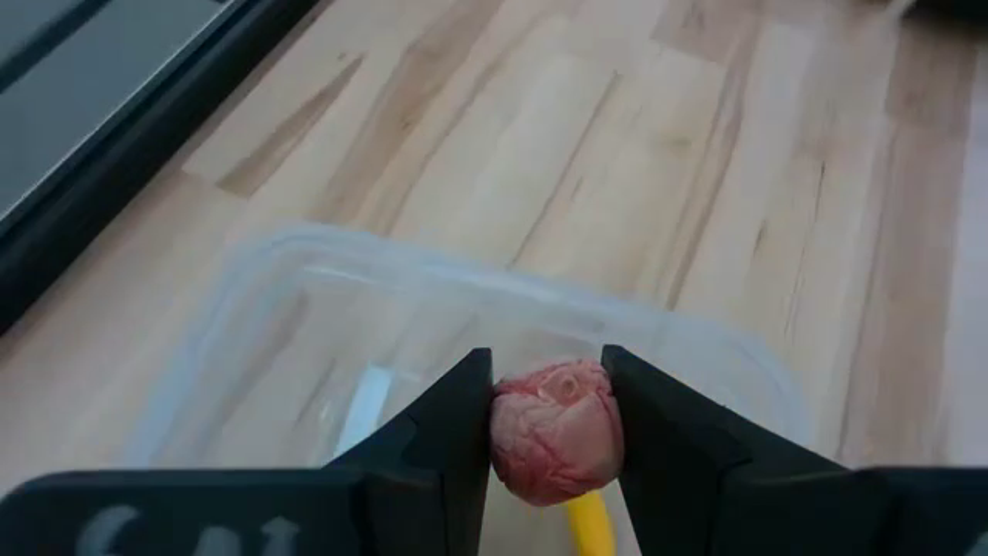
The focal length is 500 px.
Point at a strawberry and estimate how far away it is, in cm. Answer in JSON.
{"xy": [558, 448], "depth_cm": 8.4}
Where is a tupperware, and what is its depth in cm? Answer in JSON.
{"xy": [294, 334], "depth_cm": 20.8}
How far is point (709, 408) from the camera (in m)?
0.074
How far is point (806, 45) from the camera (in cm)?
29.0
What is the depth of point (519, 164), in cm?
24.8
